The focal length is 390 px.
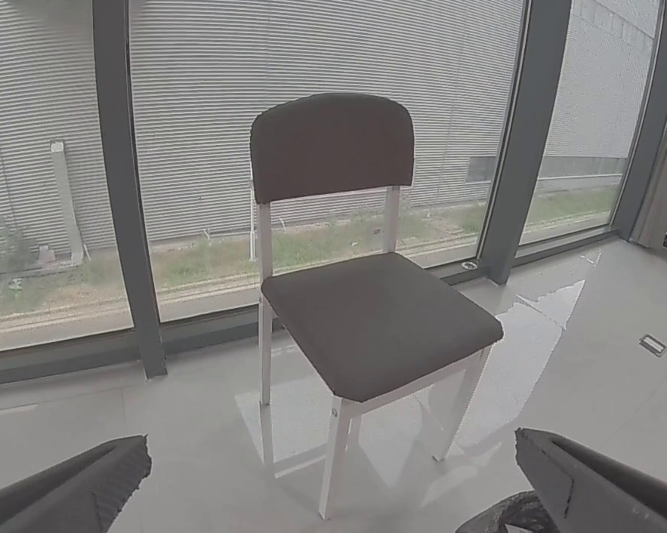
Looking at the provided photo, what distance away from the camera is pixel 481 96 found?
139.4 cm

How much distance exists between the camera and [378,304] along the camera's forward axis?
2.477 feet

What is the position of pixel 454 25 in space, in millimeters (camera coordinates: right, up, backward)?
(431, 838, -1198)

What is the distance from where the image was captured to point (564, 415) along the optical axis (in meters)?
1.077

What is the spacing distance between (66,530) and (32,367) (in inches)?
48.32

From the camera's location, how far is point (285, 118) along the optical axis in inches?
27.81

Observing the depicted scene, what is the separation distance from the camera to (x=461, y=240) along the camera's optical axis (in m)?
1.718

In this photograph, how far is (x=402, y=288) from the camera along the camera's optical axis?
0.818 m

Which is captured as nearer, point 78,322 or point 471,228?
point 78,322

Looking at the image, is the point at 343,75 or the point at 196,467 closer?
the point at 196,467

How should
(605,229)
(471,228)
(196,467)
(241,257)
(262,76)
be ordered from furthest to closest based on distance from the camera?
1. (605,229)
2. (471,228)
3. (241,257)
4. (262,76)
5. (196,467)

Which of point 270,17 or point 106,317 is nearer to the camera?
point 270,17

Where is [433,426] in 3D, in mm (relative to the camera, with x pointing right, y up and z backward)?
(280, -446, -1034)

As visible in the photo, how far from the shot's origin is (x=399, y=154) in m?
0.866

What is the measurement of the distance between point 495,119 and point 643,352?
1.141 metres

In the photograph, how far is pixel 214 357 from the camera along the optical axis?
1.186m

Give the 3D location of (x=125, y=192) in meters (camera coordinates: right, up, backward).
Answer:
(-0.473, 0.165, -0.811)

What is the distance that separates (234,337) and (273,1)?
1.019 meters

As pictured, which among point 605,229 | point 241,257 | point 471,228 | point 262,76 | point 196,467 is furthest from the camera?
point 605,229

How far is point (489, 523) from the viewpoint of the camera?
57.0 cm

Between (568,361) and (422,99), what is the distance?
1082 mm

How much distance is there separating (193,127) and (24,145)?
444mm

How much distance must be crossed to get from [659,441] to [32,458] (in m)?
1.775
